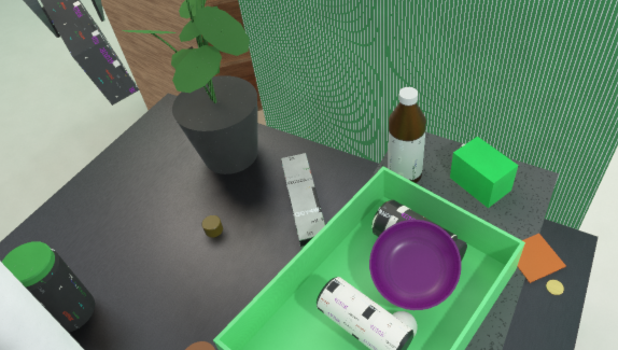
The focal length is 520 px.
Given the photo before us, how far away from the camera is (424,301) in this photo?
73.7 cm

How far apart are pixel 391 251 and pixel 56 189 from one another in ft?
5.012

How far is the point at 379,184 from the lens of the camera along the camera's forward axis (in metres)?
0.887

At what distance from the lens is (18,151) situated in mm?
2085

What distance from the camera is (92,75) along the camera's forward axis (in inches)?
25.24

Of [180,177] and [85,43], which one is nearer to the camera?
[85,43]

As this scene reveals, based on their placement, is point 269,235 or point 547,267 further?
point 269,235

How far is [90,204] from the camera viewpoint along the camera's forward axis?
996 millimetres

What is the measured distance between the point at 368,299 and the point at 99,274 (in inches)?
17.92

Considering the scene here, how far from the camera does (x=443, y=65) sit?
1.125 m

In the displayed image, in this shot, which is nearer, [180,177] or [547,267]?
[547,267]

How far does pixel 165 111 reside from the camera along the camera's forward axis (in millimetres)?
1151

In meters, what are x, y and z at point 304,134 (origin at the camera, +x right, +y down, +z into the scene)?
(-0.013, -0.123, 1.567)

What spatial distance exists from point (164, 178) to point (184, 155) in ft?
0.208

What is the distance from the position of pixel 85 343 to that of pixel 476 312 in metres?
0.568

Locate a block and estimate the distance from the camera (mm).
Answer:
(482,171), 856 mm

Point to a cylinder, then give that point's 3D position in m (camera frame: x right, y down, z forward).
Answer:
(212, 226), at (-0.160, 0.086, 0.901)

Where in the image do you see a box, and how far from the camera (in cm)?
(85, 39), 62.4 cm

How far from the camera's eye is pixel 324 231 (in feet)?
2.640

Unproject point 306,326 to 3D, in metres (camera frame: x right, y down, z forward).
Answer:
(-0.003, 0.223, 0.782)
